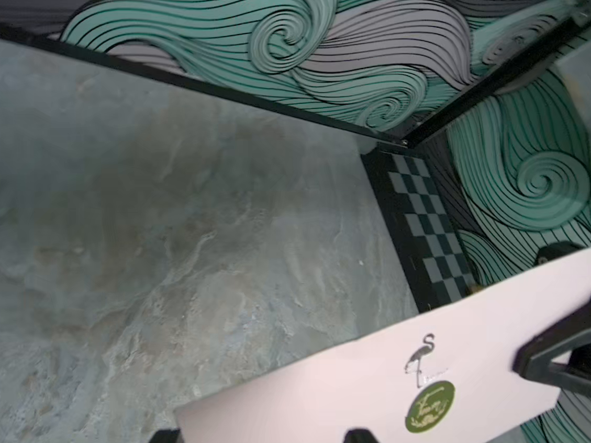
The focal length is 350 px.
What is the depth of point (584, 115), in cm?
55.6
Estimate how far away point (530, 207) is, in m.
0.688
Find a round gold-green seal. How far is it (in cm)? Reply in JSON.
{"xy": [430, 407], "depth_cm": 17.9}
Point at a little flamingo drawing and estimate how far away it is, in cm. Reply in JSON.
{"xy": [424, 355], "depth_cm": 16.2}
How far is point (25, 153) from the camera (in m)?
0.325
